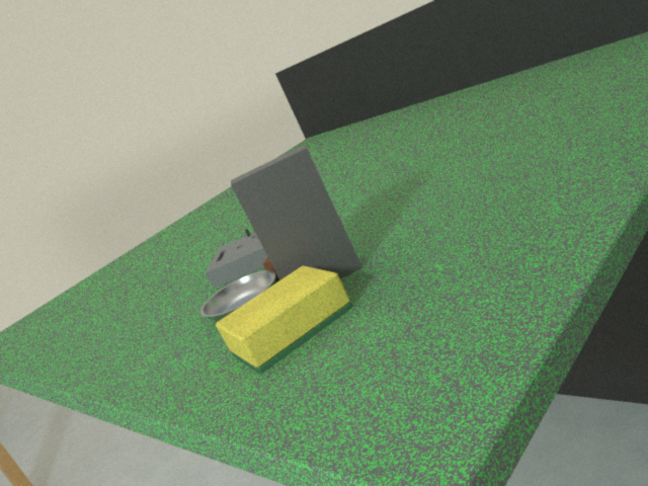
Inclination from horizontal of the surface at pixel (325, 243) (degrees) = 90
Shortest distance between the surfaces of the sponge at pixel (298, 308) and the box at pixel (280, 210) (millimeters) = 17
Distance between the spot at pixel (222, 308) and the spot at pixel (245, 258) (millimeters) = 114
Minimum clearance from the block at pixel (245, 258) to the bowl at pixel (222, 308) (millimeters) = 76
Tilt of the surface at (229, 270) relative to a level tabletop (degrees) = 90
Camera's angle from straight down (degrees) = 73
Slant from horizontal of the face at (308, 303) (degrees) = 89
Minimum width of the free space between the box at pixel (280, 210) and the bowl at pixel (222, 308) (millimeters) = 9
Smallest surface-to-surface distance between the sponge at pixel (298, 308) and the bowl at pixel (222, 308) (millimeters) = 46
